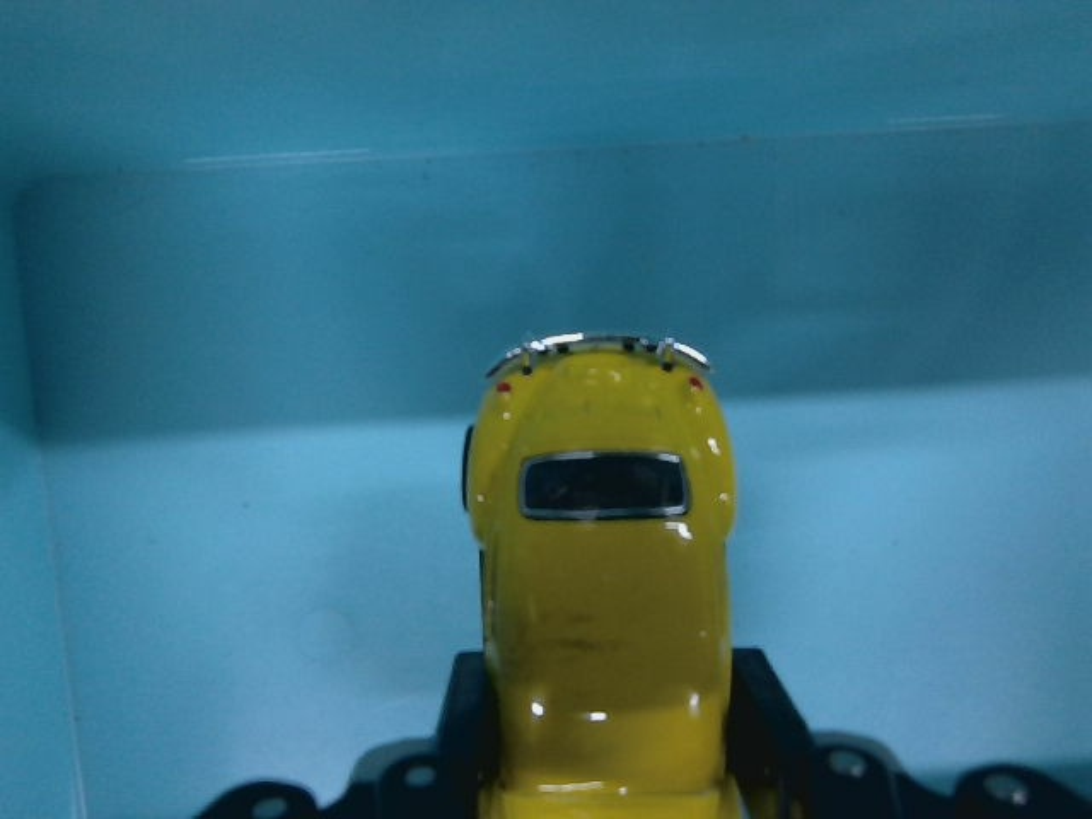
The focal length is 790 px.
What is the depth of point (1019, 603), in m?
0.199
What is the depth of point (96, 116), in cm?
15.0
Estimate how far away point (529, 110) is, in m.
0.161
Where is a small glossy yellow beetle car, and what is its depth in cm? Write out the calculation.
Location: (601, 473)
Opposite edges: (484, 578), (726, 575)
Size in pixels = √((726 - 484)² + (578 - 575)²) = 242 px
Actual size ≈ 4.1 cm
Distance from the camera = focal length × actual size / size in pixels = 790 × 4.1 / 242 = 13.4 cm
